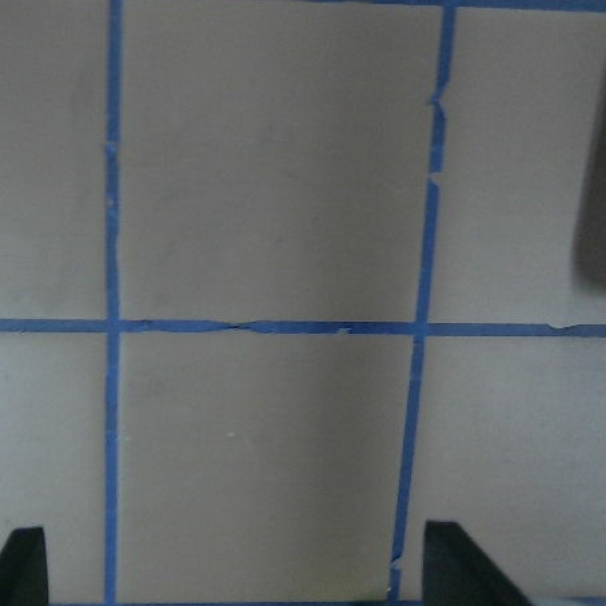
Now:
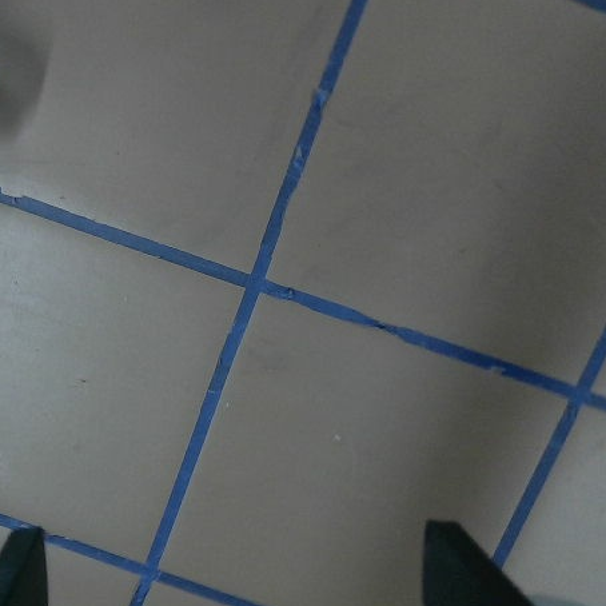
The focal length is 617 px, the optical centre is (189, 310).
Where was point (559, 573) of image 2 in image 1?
[461, 484]
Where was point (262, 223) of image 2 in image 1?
[100, 273]
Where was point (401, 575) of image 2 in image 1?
[329, 533]
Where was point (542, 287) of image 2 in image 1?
[356, 250]
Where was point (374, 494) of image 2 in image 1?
[281, 472]
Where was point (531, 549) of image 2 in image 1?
[430, 472]
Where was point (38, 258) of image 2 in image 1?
out of view
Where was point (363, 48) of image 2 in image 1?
[132, 98]
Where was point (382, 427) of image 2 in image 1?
[266, 413]
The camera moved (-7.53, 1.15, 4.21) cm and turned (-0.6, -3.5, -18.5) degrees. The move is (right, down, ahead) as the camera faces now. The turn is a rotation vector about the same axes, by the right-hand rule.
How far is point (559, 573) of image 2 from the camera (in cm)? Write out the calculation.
In image 1: (461, 484)
Lens distortion: small
Corrected for the turn = (461, 484) rotated by (0.6, 3.5, 18.5) degrees = (435, 567)
Parallax in x = 435 - 559 = -124 px
Pixels from centre = 435 - 189 = 246 px
Depth = (focal length * move right - pixels from centre * move ahead) / parallax = (617 * (-7.53) - 246 * 4.21) / (-124) = (-4646.01 - 1035.66) / (-124) = -5681.67 / (-124) = 45.8 cm
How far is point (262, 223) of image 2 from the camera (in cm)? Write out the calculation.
In image 1: (100, 273)
Lens distortion: small
Corrected for the turn = (100, 273) rotated by (0.6, 3.5, 18.5) degrees = (155, 247)
Parallax in x = 155 - 262 = -107 px
Pixels from centre = 155 - 189 = -34 px
Depth = (focal length * move right - pixels from centre * move ahead) / parallax = (617 * (-7.53) - (-34) * 4.21) / (-107) = (-4646.01 - (-143.14)) / (-107) = -4502.87 / (-107) = 42.1 cm
